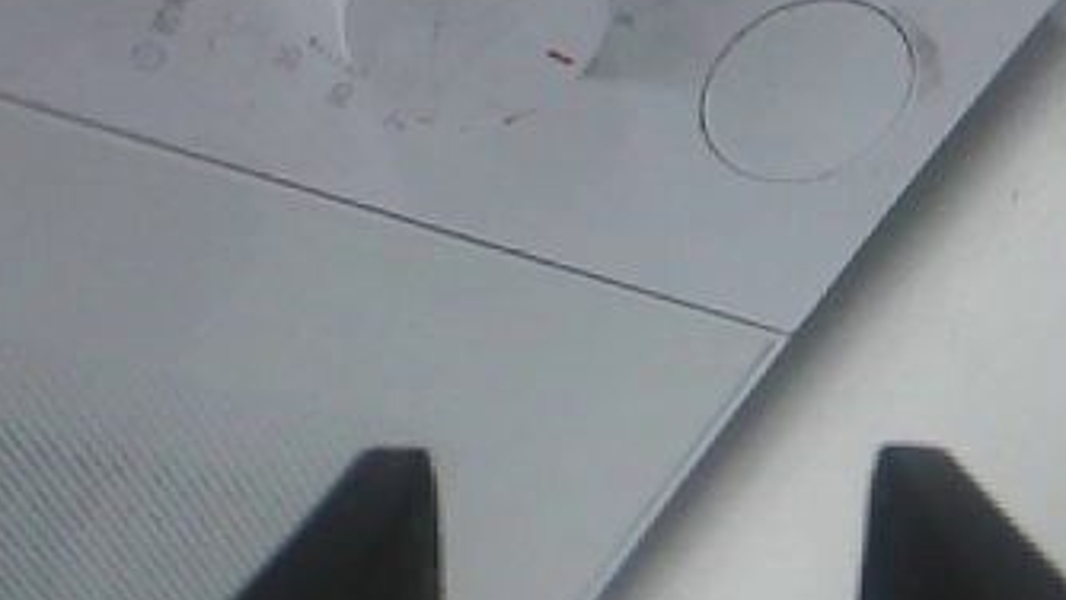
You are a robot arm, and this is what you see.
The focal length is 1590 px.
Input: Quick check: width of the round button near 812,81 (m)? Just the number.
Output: 0.034
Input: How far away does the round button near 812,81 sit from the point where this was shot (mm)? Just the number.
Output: 252
